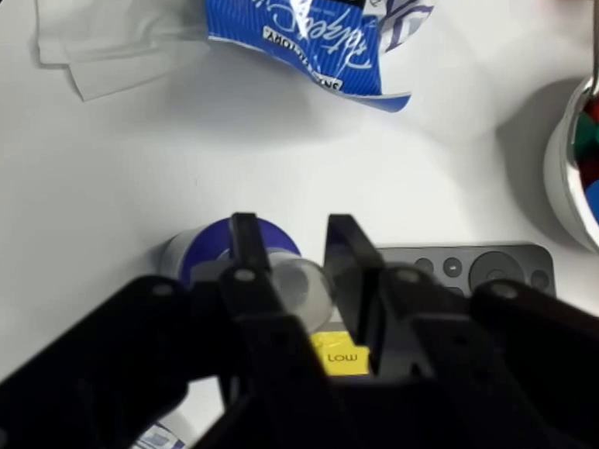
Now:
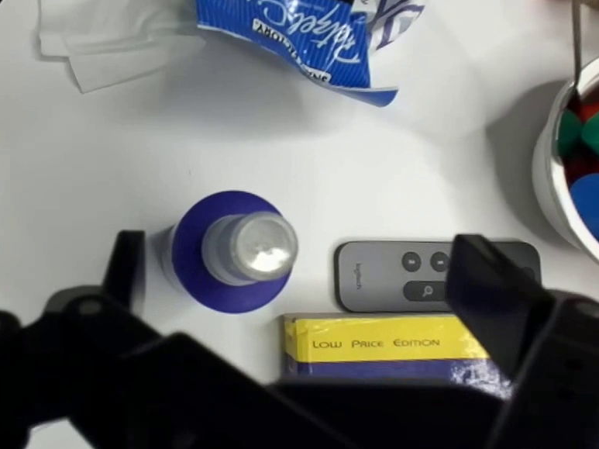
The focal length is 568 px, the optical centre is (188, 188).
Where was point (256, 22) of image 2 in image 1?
[266, 29]
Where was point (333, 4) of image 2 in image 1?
[344, 8]
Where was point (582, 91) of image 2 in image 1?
[595, 92]
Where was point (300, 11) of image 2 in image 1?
[309, 16]
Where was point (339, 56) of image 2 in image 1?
[350, 62]
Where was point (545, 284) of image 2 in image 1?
[557, 286]
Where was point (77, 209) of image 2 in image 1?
[81, 222]
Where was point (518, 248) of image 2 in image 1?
[530, 251]
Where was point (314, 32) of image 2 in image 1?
[324, 38]
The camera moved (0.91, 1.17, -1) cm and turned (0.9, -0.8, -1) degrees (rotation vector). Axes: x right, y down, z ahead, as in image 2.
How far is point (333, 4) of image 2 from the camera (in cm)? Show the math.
Match in image 1: (344, 8)
Lens distortion: small
Corrected for the turn = (344, 8) rotated by (-0.9, 0.8, 1) degrees = (355, 20)
Disparity in x = 355 - 333 = 22 px
Pixels from centre = 355 - 188 = 167 px
Depth = (focal length * move right - pixels from centre * move ahead) / disparity = (568 * 0.91 - 167 * (-1)) / 22 = (516.88 - (-167)) / 22 = 683.88 / 22 = 31.1 cm
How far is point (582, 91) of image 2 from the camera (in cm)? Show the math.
Match in image 1: (595, 92)
Lens distortion: small
Corrected for the turn = (595, 92) rotated by (-0.9, 0.8, 1) degrees = (608, 107)
Disparity in x = 608 - 582 = 26 px
Pixels from centre = 608 - 188 = 420 px
Depth = (focal length * move right - pixels from centre * move ahead) / disparity = (568 * 0.91 - 420 * (-1)) / 26 = (516.88 - (-420)) / 26 = 936.88 / 26 = 36.0 cm
